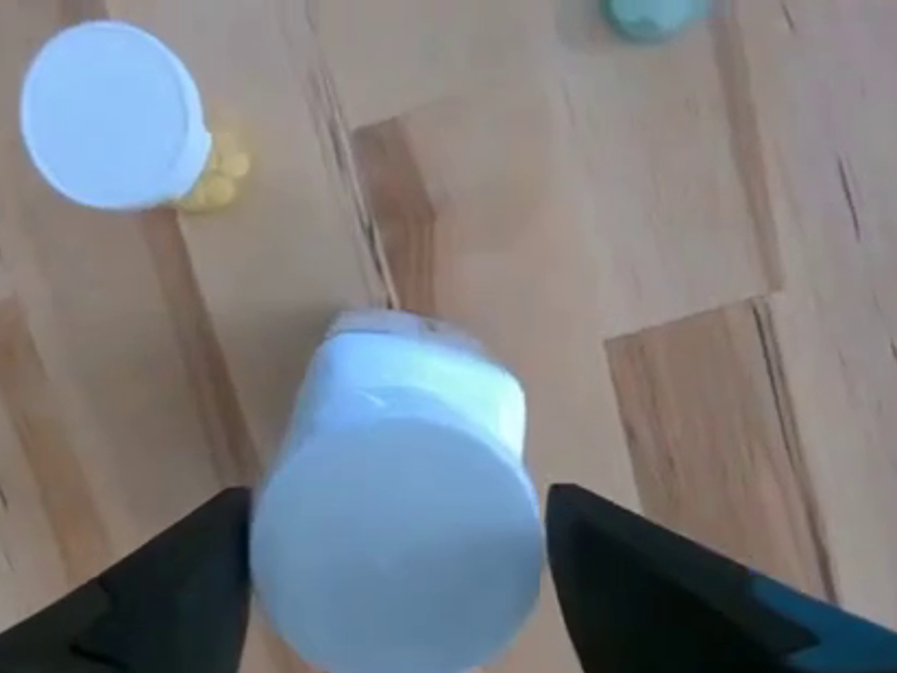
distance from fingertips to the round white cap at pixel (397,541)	2.0 centimetres
